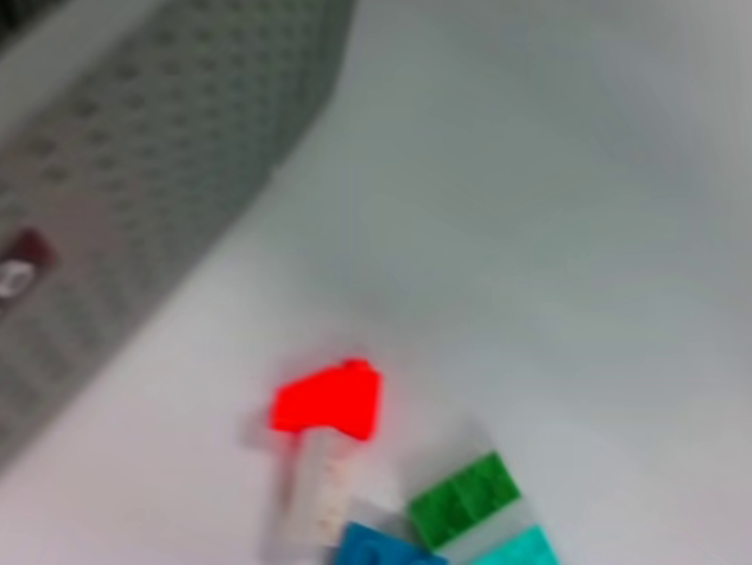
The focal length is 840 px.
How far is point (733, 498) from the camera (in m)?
0.273
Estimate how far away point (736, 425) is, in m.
0.283
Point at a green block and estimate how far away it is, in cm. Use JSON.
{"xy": [464, 497], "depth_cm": 25.2}
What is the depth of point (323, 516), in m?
0.244
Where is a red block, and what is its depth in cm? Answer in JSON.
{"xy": [328, 401], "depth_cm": 25.3}
